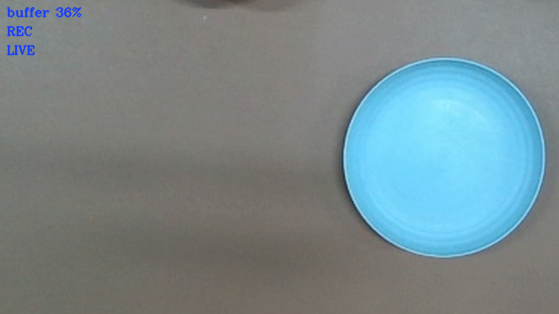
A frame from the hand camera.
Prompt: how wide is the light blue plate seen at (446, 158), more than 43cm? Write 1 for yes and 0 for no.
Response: 0

